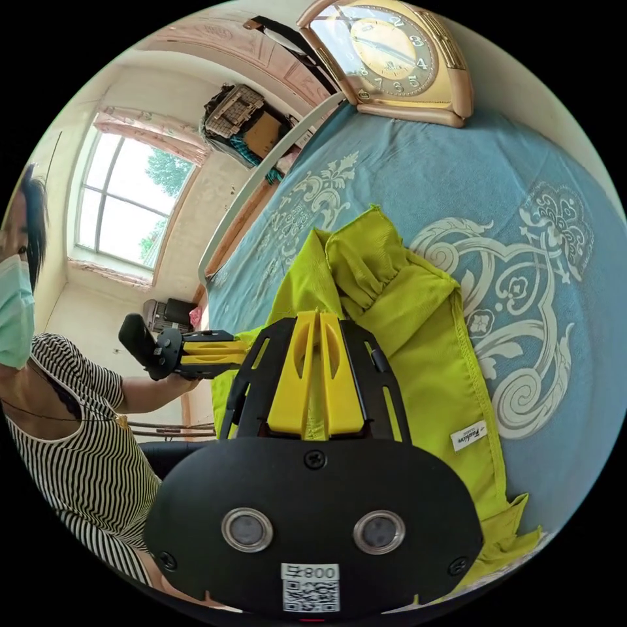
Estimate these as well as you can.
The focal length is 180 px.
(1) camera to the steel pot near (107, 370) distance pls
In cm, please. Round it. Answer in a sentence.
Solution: I can't answer that: there isn't a steel pot in the photo.
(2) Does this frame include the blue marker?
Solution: no
